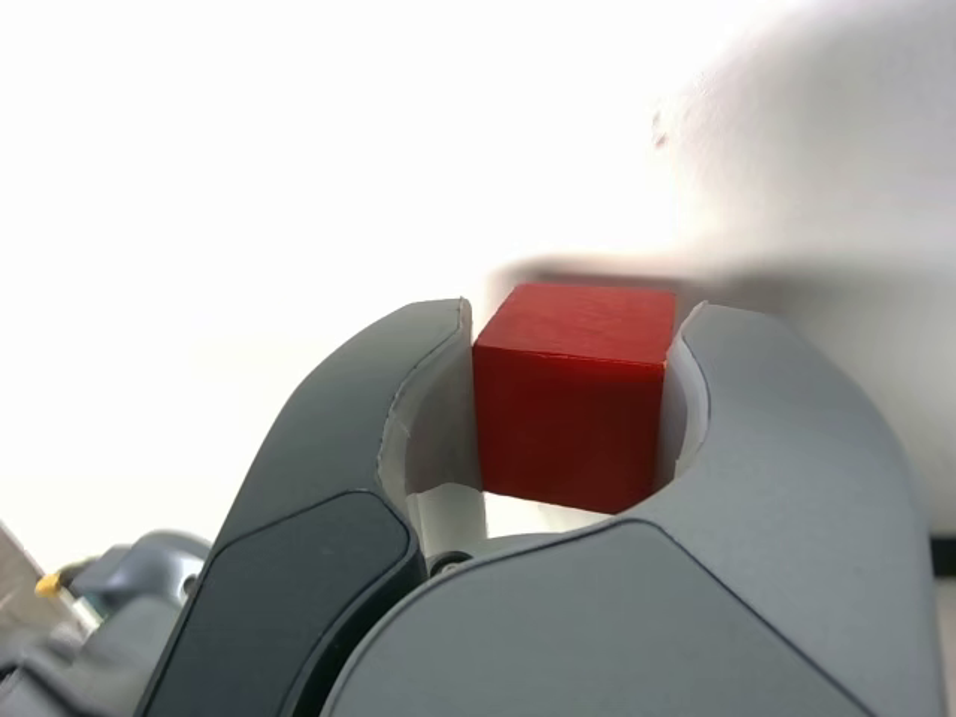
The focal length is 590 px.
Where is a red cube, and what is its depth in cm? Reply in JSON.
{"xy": [569, 357], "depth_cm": 11.5}
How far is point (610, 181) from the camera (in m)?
0.151
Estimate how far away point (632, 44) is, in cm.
13.4
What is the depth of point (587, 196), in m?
0.155
